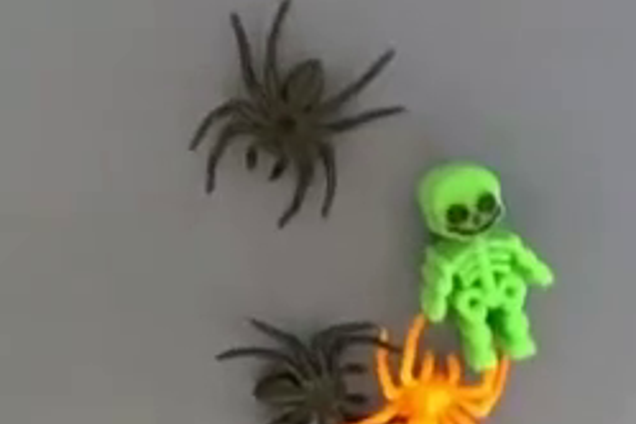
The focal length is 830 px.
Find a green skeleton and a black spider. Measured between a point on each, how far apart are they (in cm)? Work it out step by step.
Green skeleton: at (478, 264), depth ≈ 13.7 cm
Black spider: at (289, 371), depth ≈ 15.1 cm
Gap across the image ≈ 3.5 cm
Depth gap = 15.1 - 13.7 = 1.4 cm
Total distance = sqrt(gap across the image^2 + depth gap^2) = sqrt(3.5^2 + 1.4^2) = 3.8 cm
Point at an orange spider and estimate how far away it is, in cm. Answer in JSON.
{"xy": [430, 399], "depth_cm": 15.1}
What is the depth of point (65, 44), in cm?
13.4
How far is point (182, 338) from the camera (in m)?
0.15
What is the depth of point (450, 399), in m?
0.15
